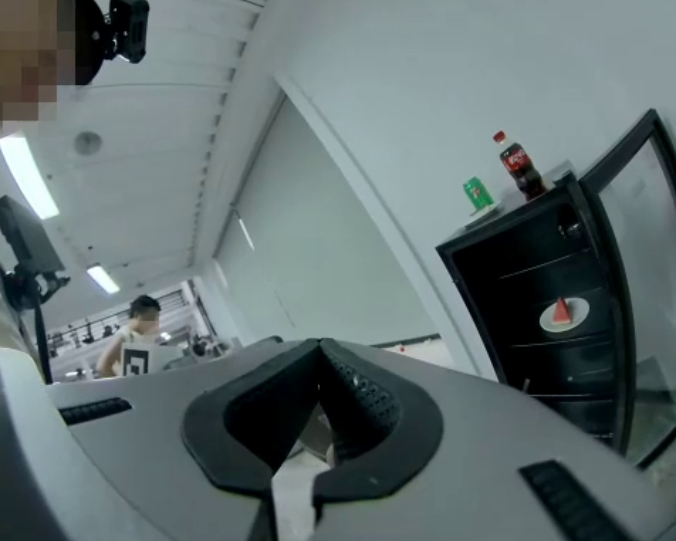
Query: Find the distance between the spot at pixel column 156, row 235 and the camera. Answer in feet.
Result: 7.8 ft
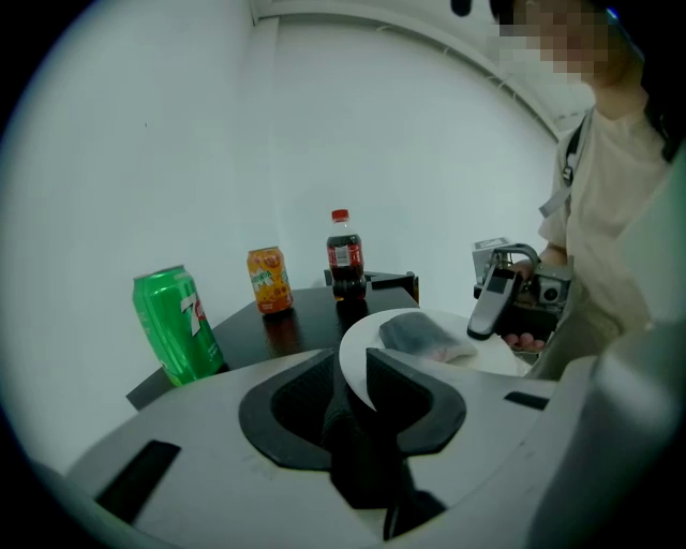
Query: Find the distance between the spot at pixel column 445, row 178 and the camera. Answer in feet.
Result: 2.2 ft
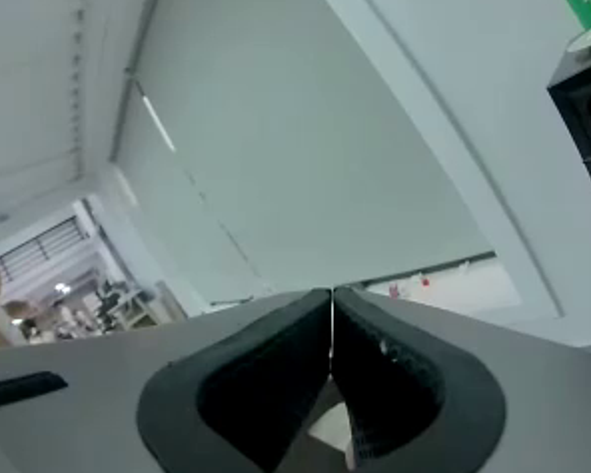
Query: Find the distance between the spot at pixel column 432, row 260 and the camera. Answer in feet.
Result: 3.9 ft
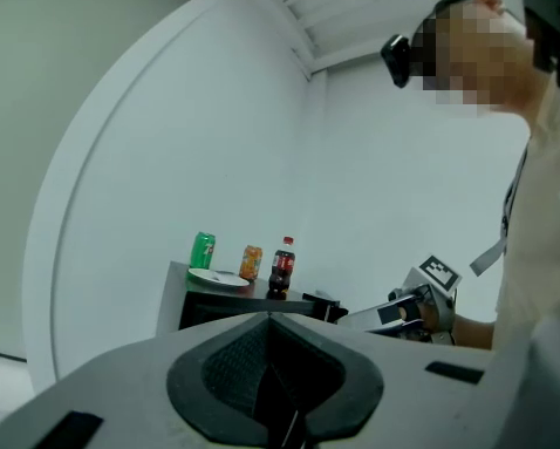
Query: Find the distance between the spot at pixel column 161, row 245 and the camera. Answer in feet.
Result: 1.7 ft
